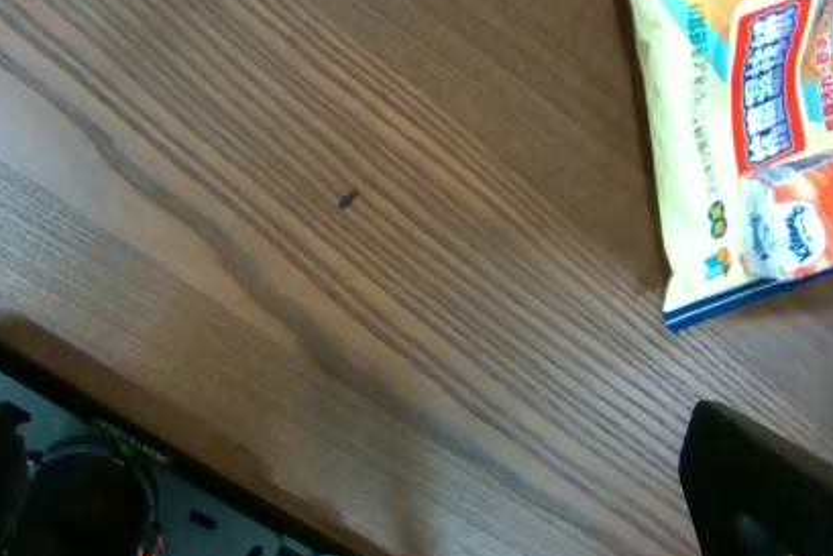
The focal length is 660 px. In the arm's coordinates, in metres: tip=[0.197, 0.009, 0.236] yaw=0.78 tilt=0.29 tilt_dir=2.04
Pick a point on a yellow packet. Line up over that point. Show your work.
Yellow packet: at (770, 82)
Where the gripper would land: (308, 181)
Gap right in the picture: about 0.225 m
Gap up in the picture: about 0.053 m
Picture right, in the arm's axes = (cos(yaw), sin(yaw)) = (cos(0.78), sin(0.78)) = (0.711, 0.703)
Picture up, in the arm's axes = (-sin(yaw), cos(yaw)) = (-0.703, 0.711)
Move = gap right * picture right + gap up * picture up = 0.225 * (0.711, 0.703) + 0.053 * (-0.703, 0.711) = (0.123, 0.196) m
Target = tip + move = (0.197, 0.009) + (0.123, 0.196) = (0.320, 0.205) m
Distance to move = sqrt(0.123^2 + 0.196^2) = 0.231 m
Lined up before moving (within 0.02 m)? 0.231 >= 0.02, so no
